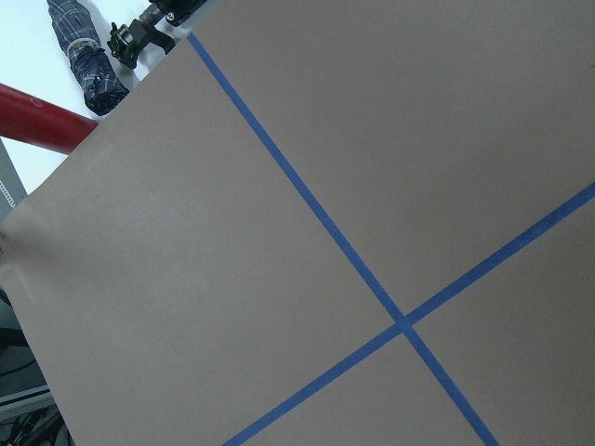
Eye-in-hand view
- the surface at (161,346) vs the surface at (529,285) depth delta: 0.12 m
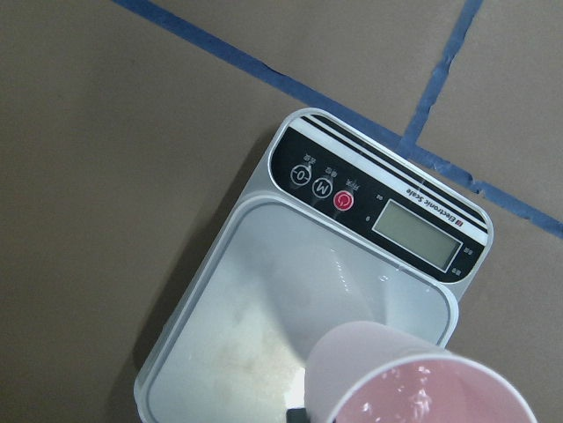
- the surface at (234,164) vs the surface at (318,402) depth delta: 0.08 m
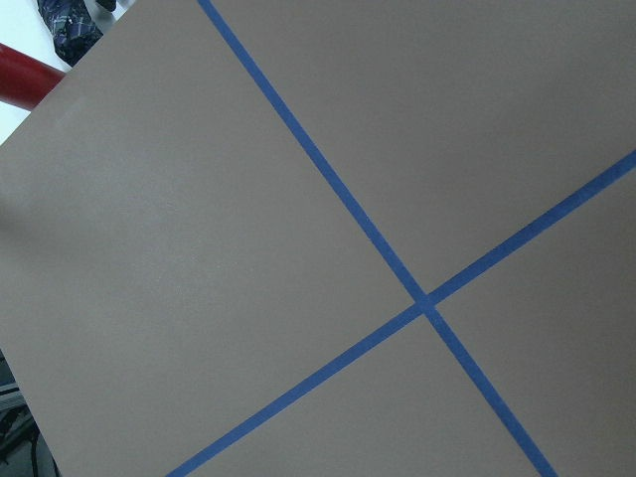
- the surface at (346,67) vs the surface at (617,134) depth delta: 0.06 m
